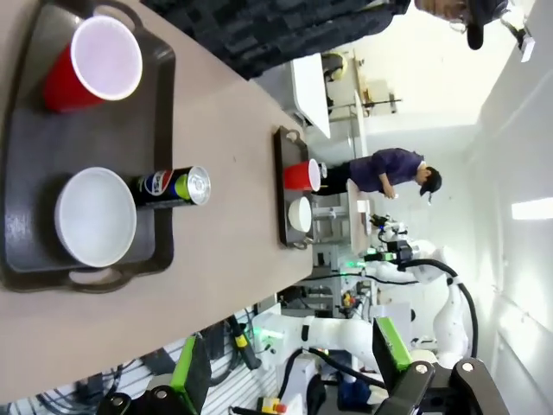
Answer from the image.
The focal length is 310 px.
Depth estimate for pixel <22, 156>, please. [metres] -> 0.271 m.
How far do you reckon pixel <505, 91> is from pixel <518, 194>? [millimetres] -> 1561 mm.
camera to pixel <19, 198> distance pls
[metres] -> 0.269 m.
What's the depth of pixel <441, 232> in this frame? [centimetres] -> 469.2 cm.
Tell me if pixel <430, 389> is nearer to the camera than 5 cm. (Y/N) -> N.
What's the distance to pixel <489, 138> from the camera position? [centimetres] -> 402.2 cm.
